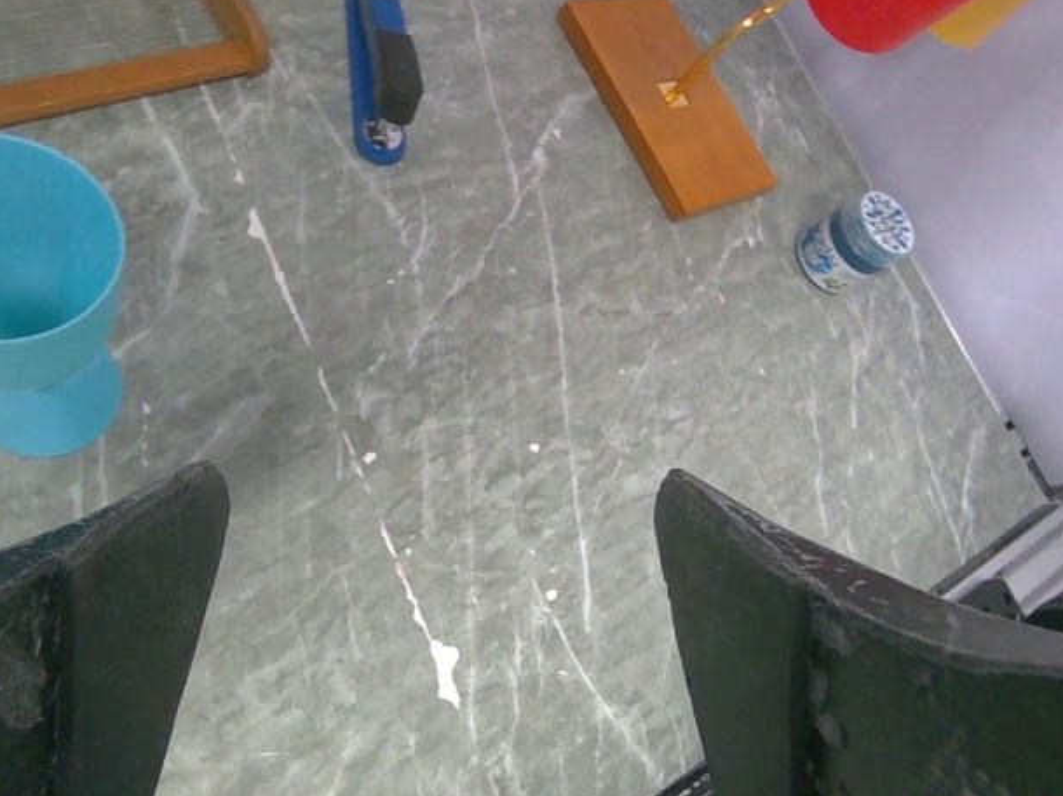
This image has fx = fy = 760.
Work out how far the small jar is from the camera's viewpoint. [cm] No need to be exact. Answer: 61 cm
With the gripper opened to 10 cm, will the small jar fit between the fingers? Return a boolean. Answer: true
